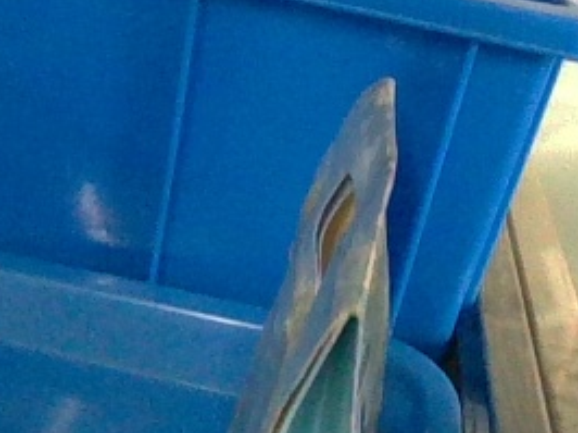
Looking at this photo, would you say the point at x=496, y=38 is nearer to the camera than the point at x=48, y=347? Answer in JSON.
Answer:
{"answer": true}
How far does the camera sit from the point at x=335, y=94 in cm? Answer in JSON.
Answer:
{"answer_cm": 31.7}
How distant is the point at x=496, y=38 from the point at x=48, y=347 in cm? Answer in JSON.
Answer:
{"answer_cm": 21.3}
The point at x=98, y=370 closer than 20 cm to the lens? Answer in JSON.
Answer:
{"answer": false}
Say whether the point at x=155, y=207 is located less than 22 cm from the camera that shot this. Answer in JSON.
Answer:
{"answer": false}
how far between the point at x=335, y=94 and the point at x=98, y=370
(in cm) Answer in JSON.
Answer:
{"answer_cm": 14.7}
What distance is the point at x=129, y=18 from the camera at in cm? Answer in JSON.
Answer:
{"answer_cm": 30.9}
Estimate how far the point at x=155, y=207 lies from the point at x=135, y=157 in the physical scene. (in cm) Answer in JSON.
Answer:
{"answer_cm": 2.3}
